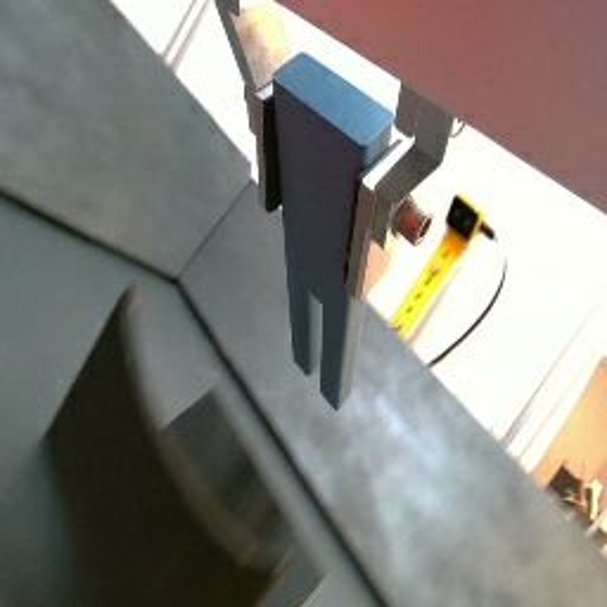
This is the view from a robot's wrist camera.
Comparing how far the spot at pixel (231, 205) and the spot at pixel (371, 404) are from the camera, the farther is the spot at pixel (231, 205).
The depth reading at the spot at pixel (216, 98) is 82.6 cm.
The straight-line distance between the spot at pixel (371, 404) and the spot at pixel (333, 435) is 5.5 cm.
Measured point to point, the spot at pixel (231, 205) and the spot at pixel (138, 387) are 44.5 cm apart.
